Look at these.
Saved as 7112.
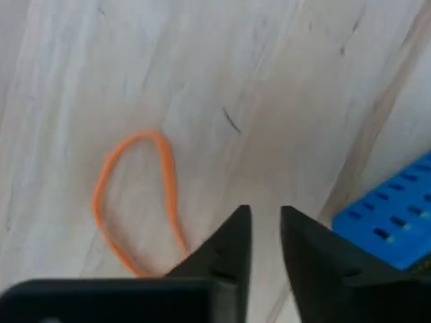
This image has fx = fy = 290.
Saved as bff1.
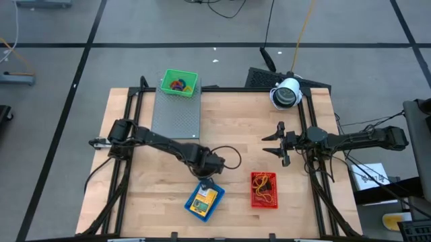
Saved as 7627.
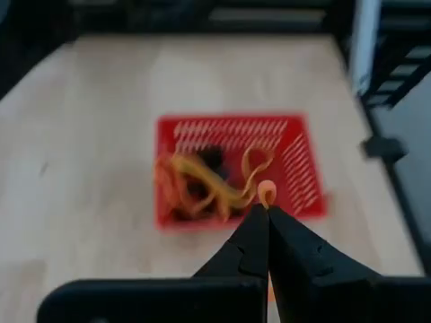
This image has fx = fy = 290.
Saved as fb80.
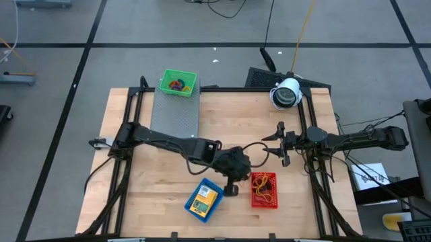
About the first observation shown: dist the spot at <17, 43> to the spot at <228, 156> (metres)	0.09
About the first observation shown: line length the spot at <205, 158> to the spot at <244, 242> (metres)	0.06
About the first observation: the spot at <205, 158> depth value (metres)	0.13
